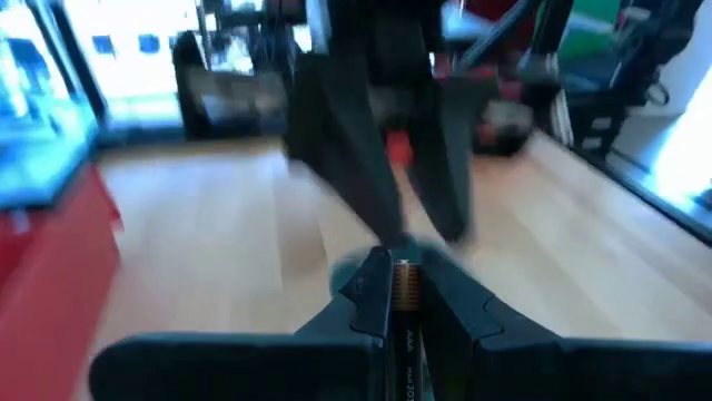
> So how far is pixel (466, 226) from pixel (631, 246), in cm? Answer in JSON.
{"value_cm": 38.4}
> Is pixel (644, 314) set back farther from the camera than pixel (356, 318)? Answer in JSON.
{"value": true}
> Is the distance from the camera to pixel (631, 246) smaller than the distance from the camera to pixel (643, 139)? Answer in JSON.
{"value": true}
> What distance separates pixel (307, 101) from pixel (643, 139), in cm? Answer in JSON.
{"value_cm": 288.3}
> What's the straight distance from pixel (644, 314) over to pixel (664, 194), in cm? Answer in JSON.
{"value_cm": 25.0}
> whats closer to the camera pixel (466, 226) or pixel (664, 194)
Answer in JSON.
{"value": "pixel (466, 226)"}
